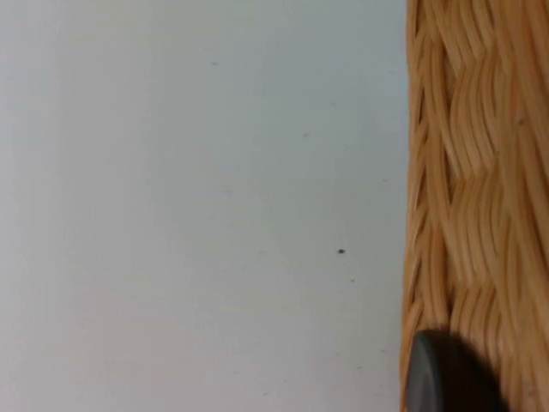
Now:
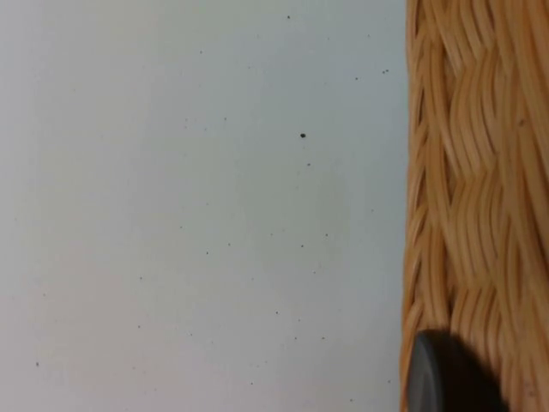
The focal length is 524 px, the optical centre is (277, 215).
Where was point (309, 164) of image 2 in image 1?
[346, 282]
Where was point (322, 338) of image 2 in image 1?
out of view
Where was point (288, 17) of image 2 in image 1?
[306, 135]
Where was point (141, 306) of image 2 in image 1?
out of view
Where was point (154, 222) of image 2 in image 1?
[198, 376]
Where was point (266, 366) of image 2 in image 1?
out of view
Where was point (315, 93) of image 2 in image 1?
[342, 207]
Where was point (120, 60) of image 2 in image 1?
[147, 217]
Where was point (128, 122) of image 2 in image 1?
[161, 278]
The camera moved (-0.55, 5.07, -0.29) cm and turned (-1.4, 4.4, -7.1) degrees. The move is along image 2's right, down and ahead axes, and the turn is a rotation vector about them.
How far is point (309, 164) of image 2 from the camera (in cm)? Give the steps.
Match in image 1: (346, 282)
Lens distortion: small
With the camera's turn undone = (346, 282) rotated by (1.4, -4.4, 7.1) degrees = (297, 274)
Shift in y = 274 − 164 = 110 px
Pixels from centre = 274 − 215 = 59 px
Depth = (focal length × move down − pixels from centre × move ahead) ÷ shift = (524 × 5.07 − 59 × (-0.29)) ÷ 110 = (2656.68 − (-17.11)) ÷ 110 = 2673.79 ÷ 110 = 24.3 cm
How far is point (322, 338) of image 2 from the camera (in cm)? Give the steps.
Match in image 1: out of view, so can't triangulate
Depth ≈ 23.6 cm
